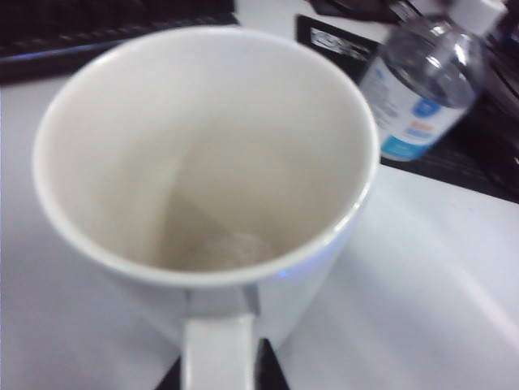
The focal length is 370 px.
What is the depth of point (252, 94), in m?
0.126
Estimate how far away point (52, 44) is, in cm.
22.4
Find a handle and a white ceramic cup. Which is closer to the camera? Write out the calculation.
Handle: at (219, 353), depth ≈ 7.4 cm
White ceramic cup: at (144, 180), depth ≈ 13.3 cm
Comparison: 7.4 < 13.3
Closer to the camera: handle
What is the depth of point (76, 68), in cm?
24.9
